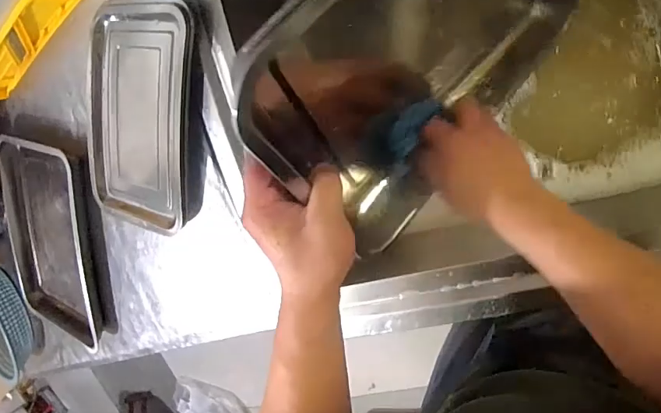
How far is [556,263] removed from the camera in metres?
0.339

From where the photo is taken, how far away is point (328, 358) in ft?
1.155

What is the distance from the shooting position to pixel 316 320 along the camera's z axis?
0.342 meters

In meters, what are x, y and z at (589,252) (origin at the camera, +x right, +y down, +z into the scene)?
(0.191, 0.032, 0.319)

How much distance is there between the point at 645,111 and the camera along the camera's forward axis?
503mm

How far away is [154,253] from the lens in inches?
28.06

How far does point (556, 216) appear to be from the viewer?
1.135 ft

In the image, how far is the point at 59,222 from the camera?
0.841 m

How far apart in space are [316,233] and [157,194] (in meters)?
0.399

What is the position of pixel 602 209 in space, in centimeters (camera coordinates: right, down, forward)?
(35.0, -0.2, 55.4)

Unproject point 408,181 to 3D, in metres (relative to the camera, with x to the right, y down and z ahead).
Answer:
(0.076, -0.024, 0.466)

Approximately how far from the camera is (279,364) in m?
0.362

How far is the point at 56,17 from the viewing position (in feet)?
2.162
